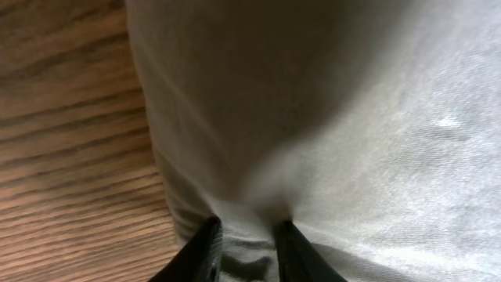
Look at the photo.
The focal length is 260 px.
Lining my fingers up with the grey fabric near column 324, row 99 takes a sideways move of 22 millimeters to the right.
